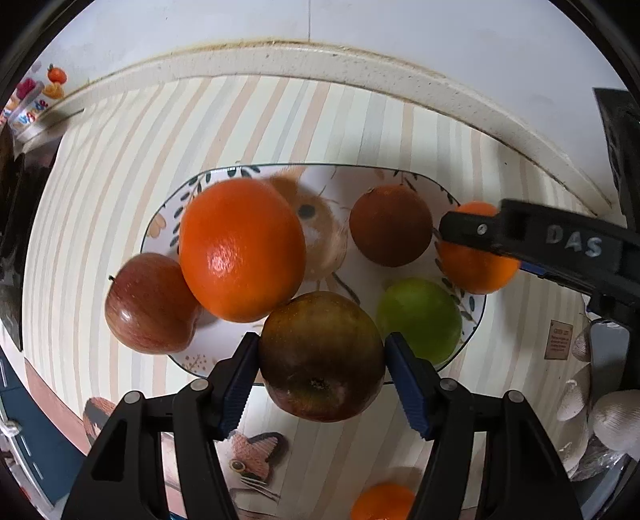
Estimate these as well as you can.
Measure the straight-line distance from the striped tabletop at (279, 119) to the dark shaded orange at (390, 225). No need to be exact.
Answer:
6 inches
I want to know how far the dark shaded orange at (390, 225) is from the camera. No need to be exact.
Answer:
6 inches
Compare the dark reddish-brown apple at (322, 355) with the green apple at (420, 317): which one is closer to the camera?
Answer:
the dark reddish-brown apple
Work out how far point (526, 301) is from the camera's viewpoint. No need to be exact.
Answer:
8 inches
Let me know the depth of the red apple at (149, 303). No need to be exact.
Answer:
4 inches
